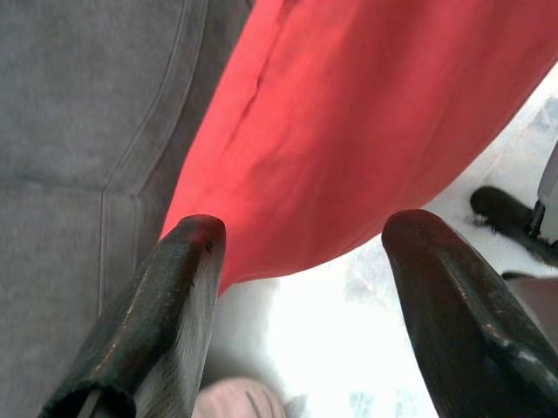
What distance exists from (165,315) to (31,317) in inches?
16.93

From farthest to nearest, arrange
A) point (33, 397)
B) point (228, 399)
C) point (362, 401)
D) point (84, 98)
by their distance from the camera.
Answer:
point (362, 401) > point (228, 399) > point (84, 98) > point (33, 397)

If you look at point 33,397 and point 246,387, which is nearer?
point 33,397

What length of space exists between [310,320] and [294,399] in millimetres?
153

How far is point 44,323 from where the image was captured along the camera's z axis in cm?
38.8

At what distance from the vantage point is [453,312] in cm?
6.5

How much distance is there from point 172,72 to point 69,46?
0.13 meters

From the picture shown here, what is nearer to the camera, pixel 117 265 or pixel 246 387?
pixel 117 265

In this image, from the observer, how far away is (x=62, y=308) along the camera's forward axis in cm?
39.7

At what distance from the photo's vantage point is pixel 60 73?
45.0cm

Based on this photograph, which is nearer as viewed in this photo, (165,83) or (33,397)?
(33,397)

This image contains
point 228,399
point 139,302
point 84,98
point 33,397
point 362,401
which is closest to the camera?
point 139,302

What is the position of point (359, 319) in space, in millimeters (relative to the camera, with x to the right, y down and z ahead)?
(150, 219, 683)

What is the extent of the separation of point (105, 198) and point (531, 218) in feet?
2.10

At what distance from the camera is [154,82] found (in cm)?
47.8

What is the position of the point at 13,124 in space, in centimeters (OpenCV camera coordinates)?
(-34.3, -10.4, 44.7)

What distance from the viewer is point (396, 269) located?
96mm

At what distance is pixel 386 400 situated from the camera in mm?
640

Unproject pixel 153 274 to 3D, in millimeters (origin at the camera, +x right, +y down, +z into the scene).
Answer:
(-25, 13, 67)

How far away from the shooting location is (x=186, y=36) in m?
0.52

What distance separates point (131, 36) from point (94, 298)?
342 mm

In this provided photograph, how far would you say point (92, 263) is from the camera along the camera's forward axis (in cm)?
41.9
